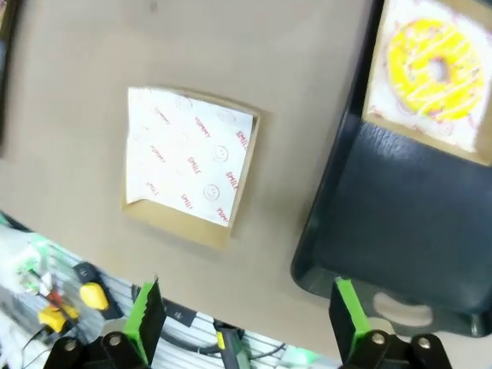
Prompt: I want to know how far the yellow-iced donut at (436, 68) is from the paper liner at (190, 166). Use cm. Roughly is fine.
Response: Straight line: 26 cm.

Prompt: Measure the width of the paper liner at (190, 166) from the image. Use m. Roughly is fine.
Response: Around 0.12 m, I'd say.

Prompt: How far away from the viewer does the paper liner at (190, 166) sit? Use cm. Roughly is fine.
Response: Looks like 33 cm.

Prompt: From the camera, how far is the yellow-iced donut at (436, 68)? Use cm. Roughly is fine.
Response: 20 cm from the camera.

